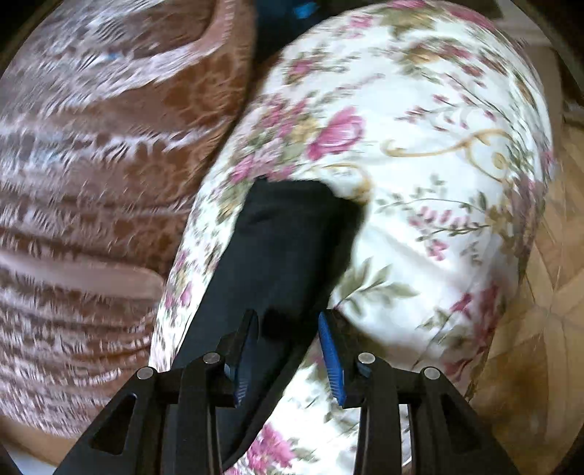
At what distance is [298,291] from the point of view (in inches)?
5.25

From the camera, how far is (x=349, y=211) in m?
0.134

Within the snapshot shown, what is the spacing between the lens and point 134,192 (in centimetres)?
46.0

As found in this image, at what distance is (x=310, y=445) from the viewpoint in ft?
0.341

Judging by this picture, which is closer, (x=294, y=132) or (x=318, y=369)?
(x=318, y=369)

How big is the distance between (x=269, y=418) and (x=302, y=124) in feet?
0.921

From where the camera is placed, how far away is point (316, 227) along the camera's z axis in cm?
13.5

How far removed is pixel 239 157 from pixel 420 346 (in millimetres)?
369

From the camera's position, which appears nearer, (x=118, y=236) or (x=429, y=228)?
(x=429, y=228)

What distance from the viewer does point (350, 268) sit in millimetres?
124

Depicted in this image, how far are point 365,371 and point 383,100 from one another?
0.175 metres

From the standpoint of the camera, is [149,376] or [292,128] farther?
[292,128]

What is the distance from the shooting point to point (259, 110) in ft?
1.139

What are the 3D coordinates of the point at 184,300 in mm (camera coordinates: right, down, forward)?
(-198, 87, 393)

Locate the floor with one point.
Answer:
(540,329)

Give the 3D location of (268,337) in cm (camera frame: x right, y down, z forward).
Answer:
(-1.2, 5.3, 13.7)

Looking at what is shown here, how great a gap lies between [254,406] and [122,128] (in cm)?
53.1

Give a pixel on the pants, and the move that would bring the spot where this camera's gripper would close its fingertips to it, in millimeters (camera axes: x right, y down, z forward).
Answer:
(292, 238), offset (2, -47, 16)

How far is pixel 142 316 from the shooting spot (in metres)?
0.584
